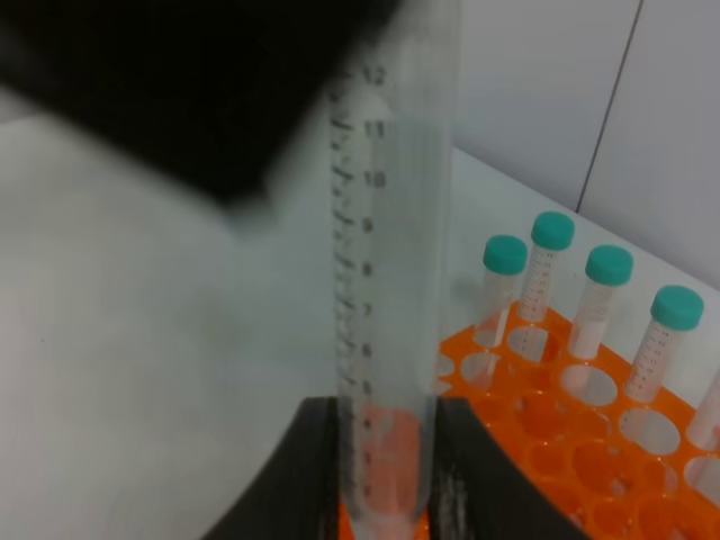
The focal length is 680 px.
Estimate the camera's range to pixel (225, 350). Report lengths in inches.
It's about 16.9 inches away.
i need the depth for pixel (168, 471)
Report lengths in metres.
It's about 0.109 metres away.
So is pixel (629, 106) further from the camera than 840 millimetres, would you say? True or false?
false
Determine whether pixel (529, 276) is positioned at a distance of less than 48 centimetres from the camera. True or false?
true
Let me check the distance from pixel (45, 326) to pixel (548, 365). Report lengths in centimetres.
30.6 centimetres or so.
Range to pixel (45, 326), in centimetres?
The depth is 43.4 centimetres.
